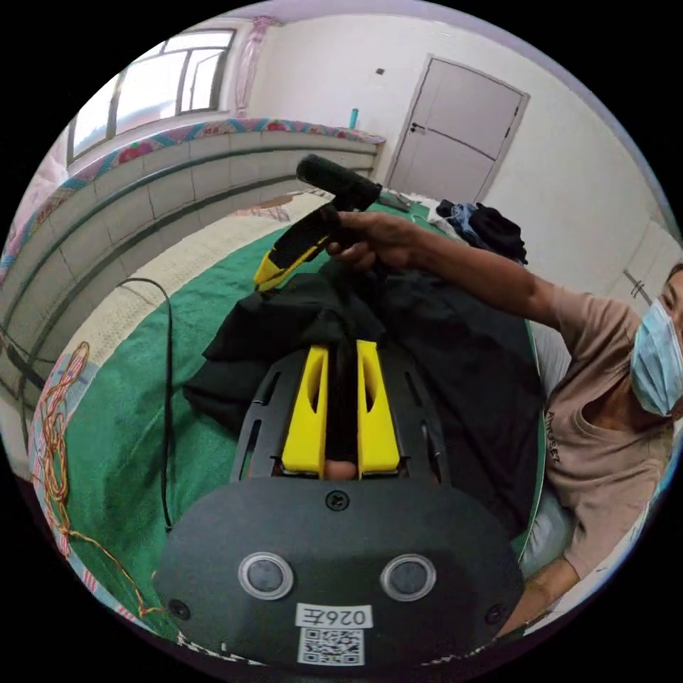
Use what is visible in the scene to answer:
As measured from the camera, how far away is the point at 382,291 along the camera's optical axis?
0.332m

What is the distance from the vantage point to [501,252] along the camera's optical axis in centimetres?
57.3

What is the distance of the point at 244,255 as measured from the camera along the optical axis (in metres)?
0.326

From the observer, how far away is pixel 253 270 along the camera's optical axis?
1.005 ft

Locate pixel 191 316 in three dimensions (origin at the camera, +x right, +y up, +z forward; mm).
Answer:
(-224, 44, 235)

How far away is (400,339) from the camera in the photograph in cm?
28.7

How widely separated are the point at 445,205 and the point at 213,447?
1054 millimetres

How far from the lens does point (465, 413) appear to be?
240 mm

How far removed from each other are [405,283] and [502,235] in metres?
0.593

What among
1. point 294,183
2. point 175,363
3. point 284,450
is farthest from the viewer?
point 294,183

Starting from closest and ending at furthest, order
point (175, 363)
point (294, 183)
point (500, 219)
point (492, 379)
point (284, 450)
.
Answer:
1. point (284, 450)
2. point (175, 363)
3. point (492, 379)
4. point (500, 219)
5. point (294, 183)

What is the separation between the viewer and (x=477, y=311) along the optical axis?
393mm

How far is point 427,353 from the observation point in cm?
28.6

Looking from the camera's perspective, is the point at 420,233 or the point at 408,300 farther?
the point at 408,300

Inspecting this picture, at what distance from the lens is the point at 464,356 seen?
301 mm

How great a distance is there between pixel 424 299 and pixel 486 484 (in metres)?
0.320

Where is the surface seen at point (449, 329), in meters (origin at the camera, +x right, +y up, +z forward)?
(0.183, 0.031, 0.326)

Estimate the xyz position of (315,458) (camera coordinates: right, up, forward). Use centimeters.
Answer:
(-1.1, -3.8, 6.2)

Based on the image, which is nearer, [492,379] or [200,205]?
[492,379]

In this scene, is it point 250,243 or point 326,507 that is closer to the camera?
point 326,507

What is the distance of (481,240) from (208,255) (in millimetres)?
873

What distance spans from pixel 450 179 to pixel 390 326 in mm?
2364

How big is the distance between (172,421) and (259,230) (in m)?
0.444
